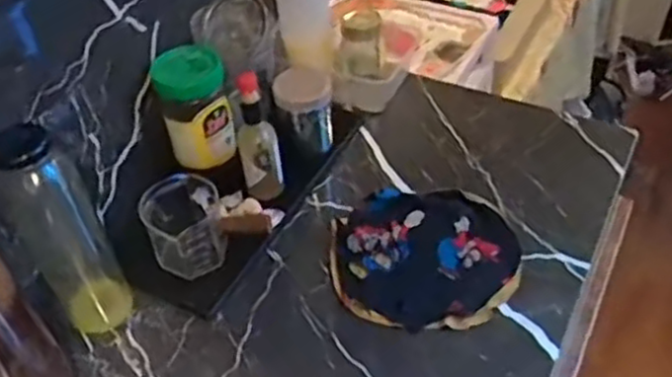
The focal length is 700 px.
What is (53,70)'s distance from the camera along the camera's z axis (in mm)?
567

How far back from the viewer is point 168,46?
2.218 ft

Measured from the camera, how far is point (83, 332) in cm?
60.5

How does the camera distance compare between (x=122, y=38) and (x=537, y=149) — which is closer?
(x=122, y=38)

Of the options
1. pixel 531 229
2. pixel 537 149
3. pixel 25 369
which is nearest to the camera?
pixel 25 369

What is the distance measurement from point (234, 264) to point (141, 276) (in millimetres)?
84

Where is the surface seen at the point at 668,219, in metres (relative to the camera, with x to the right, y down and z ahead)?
(0.808, 0.076, 1.700)

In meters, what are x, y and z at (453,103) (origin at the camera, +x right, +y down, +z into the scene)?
(0.133, -0.097, 0.793)

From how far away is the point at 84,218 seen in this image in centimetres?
55.0

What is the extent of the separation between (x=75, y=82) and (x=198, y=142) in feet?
0.410

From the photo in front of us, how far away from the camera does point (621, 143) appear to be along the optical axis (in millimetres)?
749

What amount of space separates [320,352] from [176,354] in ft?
0.398

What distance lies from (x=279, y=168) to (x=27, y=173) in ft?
0.835

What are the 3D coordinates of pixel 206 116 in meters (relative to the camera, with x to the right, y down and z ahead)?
(-0.123, -0.068, 0.661)

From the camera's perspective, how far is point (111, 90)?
0.633 m

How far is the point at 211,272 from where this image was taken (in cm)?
64.5

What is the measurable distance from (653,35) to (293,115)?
2.047m

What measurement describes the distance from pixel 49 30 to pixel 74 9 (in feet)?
0.102

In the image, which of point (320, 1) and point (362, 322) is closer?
point (362, 322)

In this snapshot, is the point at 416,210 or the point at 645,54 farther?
the point at 645,54

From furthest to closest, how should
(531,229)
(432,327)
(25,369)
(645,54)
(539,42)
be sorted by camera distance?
1. (645,54)
2. (539,42)
3. (531,229)
4. (432,327)
5. (25,369)

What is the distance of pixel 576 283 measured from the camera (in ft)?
2.022

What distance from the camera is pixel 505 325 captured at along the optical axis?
23.23 inches
